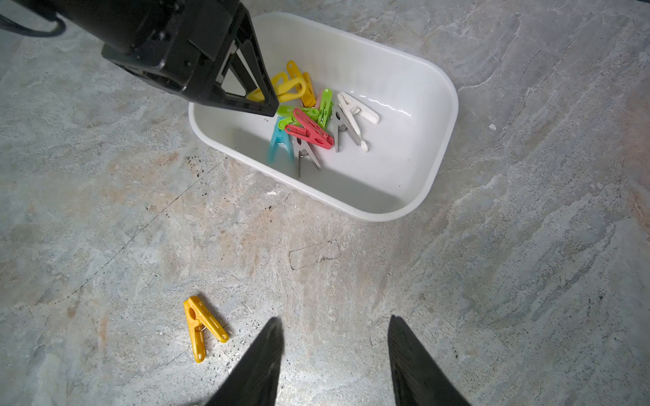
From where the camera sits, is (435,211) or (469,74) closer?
(435,211)

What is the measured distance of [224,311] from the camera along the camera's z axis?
0.232 meters

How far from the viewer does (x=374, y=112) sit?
28.6cm

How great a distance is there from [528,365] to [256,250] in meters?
0.282

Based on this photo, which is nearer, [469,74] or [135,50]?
[135,50]

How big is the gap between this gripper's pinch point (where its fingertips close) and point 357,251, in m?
0.152

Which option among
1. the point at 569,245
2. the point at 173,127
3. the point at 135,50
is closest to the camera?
the point at 135,50

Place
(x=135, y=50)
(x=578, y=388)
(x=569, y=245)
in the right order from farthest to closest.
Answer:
(x=569, y=245) > (x=578, y=388) > (x=135, y=50)

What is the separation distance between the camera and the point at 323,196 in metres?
0.193

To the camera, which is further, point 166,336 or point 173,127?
point 173,127

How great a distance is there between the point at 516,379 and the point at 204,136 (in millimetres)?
355

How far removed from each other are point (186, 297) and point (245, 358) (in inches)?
8.31

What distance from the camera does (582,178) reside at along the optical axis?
259mm

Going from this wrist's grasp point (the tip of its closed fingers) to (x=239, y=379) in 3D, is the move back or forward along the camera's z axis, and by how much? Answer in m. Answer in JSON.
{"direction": "back", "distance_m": 0.032}

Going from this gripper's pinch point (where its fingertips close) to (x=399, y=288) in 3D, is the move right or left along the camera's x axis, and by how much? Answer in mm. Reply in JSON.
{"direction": "right", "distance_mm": 71}

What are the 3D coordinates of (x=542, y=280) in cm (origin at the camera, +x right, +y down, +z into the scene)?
(21.6, 7.6, 23.2)

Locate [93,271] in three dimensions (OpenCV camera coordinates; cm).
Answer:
(-25.6, 7.1, 24.6)

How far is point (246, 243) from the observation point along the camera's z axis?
0.250 meters

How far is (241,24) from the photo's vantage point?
0.149 m

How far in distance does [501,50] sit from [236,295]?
1.447ft

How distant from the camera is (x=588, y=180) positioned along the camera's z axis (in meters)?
0.258

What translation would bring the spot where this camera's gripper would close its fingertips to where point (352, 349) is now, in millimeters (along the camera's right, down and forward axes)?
(21, 83, 125)

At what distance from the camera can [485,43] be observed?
0.314m

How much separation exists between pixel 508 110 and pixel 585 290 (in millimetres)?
201

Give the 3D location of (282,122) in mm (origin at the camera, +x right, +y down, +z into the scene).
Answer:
(-56, -87, 273)

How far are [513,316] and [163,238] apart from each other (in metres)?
0.373

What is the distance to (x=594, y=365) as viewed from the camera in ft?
0.692
